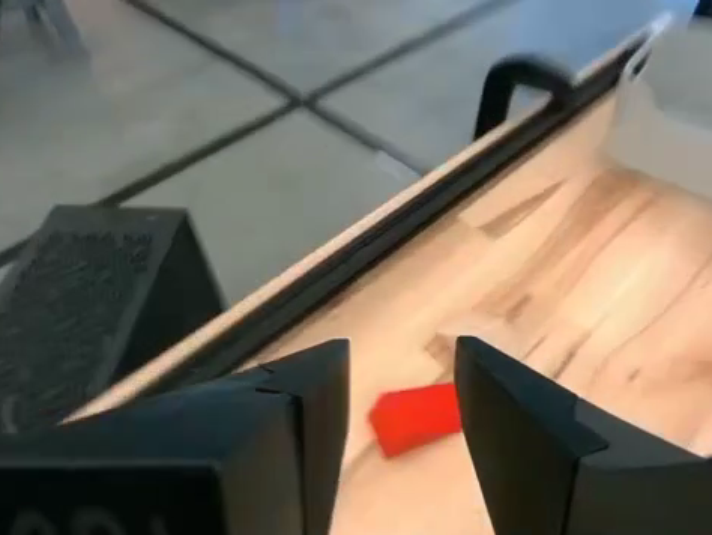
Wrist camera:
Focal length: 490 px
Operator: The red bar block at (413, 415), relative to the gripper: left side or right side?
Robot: right
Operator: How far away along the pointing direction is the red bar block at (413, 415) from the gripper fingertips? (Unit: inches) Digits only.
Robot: 5.7
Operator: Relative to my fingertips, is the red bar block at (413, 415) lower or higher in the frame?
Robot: lower
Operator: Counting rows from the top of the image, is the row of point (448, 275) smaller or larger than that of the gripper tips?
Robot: smaller
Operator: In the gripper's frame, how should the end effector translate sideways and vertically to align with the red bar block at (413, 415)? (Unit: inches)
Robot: 0.9 right; 4.7 down
